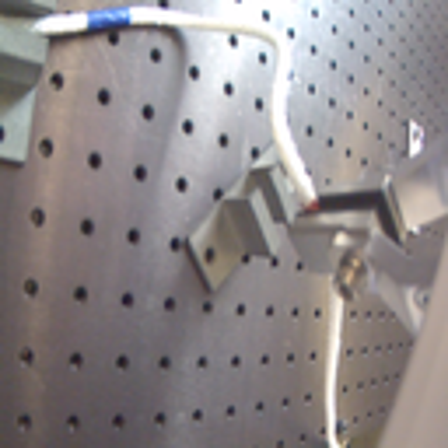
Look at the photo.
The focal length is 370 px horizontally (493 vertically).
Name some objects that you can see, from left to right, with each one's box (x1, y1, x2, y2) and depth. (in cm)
- gray plastic bracket: [0, 0, 56, 164], 12.6 cm
- gray plastic bracket: [189, 147, 298, 290], 20.3 cm

